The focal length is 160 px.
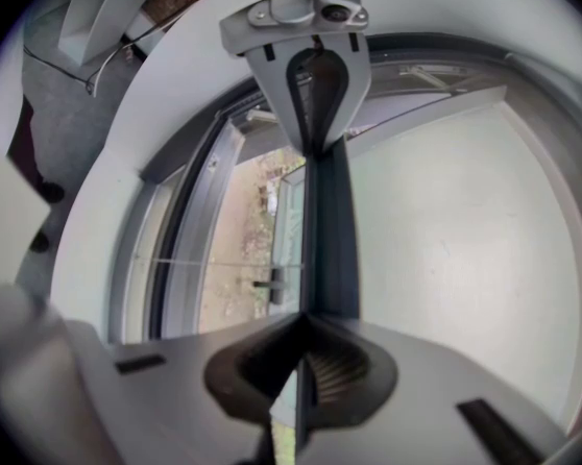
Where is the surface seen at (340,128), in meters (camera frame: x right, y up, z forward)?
(0.044, 0.096, 0.125)

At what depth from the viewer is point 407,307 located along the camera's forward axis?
0.230 metres

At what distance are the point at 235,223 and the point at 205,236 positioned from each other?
1.303 metres

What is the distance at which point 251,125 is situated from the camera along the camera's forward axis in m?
0.416

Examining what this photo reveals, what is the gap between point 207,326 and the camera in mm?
1160

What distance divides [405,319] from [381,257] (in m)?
0.134

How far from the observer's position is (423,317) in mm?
202

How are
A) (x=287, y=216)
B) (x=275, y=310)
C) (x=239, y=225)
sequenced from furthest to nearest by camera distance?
(x=239, y=225)
(x=287, y=216)
(x=275, y=310)

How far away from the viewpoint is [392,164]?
333mm

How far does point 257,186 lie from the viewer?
1927 millimetres

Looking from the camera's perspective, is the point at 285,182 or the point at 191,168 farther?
the point at 285,182

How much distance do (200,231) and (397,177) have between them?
0.472 metres

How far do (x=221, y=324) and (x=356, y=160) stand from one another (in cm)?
160.6

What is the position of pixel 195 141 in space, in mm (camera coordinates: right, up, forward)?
(-354, 335, 490)

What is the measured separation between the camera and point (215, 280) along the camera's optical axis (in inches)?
52.79

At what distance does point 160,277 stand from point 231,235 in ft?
4.461

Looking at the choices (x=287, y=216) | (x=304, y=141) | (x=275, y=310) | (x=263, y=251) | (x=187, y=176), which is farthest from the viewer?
(x=263, y=251)

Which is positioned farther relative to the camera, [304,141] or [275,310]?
[275,310]

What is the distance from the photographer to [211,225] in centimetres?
35.4

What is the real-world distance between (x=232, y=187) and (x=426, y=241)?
1706mm

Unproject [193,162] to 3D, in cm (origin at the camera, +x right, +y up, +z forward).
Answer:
(-21.3, 15.3, 30.0)

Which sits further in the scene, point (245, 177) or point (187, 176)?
point (245, 177)

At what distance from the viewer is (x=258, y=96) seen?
1.019 feet
